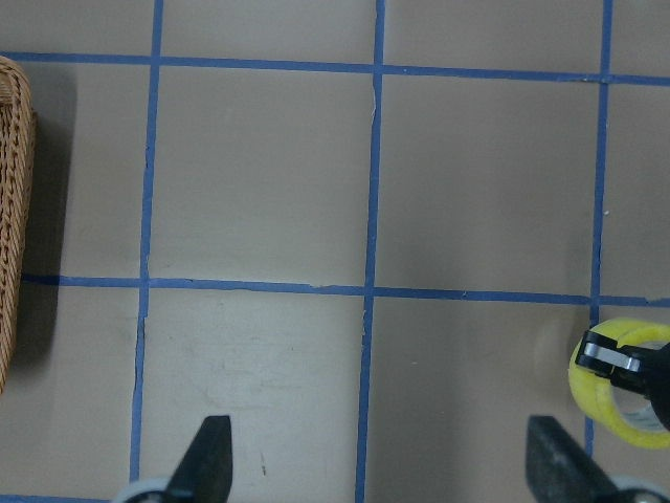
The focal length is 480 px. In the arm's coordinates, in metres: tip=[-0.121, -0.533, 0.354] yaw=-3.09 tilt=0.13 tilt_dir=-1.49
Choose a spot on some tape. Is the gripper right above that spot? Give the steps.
Tape: at (641, 429)
Going straight down, the gripper lands at: (351, 314)
Error right in the image ≈ 0.237 m
Error up in the image ≈ -0.086 m
Image right, in the arm's axes = (cos(yaw), sin(yaw)) = (cos(-3.09), sin(-3.09)) = (-0.999, -0.052)
Image up, in the arm's axes = (-sin(yaw), cos(yaw)) = (0.052, -0.999)
Move = error right * image right + error up * image up = 0.237 * (-0.999, -0.052) + (-0.086) * (0.052, -0.999) = (-0.241, 0.074) m
Goal = tip + move = (-0.121, -0.533) + (-0.241, 0.074) = (-0.362, -0.459) m
Length of the move = sqrt((-0.241)^2 + 0.074^2) = 0.252 m
Lined up (within 0.02 m)? 0.252 >= 0.02, so no
